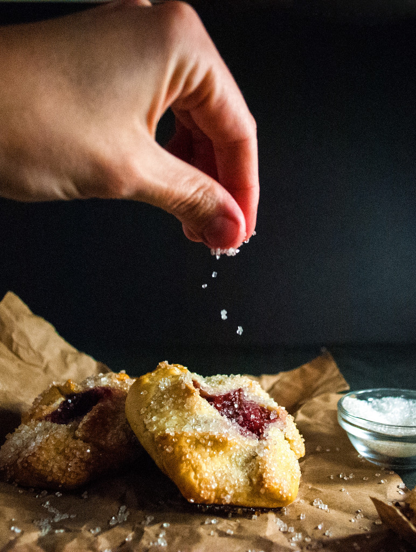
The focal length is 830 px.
**Estimate the extra distance from the camera to the surface at 242,131 compared with the surface at 44,192.**
Approximately 1.6 in.

**Estimate the extra distance from the camera to the sugar-coated pastry near 216,436 compared with the surface at 136,98.**
Approximately 1.7 in.

**Estimate the distance that separates the surface at 44,192 and the sugar-coated pastry near 216,436.**
Approximately 4.1 in.

**Tell me how far it is between the surface at 174,63 and the surface at 136,98.**
Approximately 0.6 in.

**Report the depth value at the surface at 174,63.**
Approximately 9.6 in.

